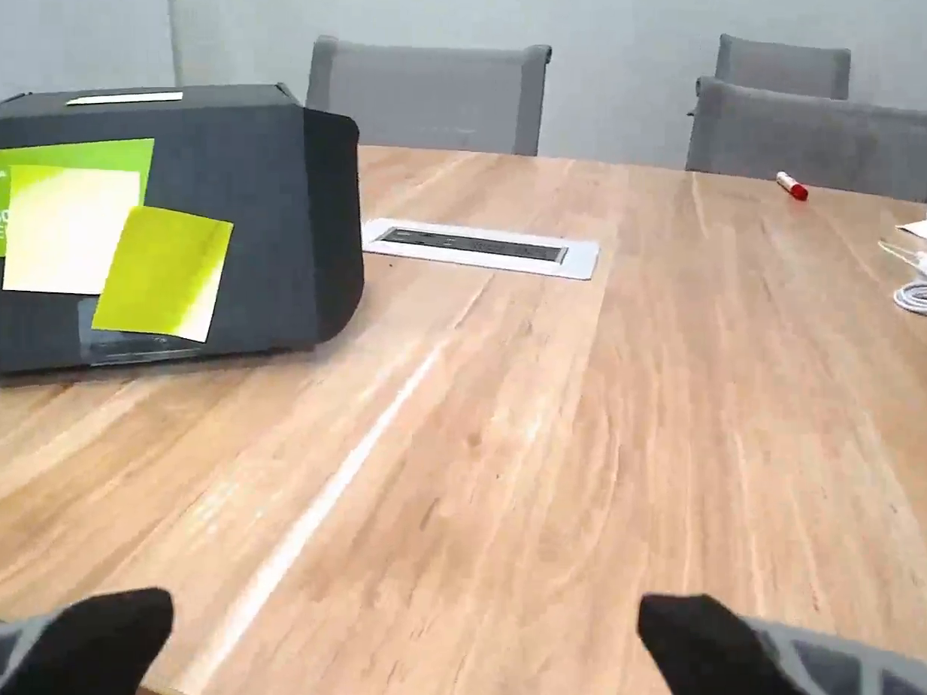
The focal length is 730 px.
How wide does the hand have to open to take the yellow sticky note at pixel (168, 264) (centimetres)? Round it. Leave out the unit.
7
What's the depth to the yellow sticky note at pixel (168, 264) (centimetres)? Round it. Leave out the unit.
44
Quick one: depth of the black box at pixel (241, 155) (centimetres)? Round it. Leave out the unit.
44
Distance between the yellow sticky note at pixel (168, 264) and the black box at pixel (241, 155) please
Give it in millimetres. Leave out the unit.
80
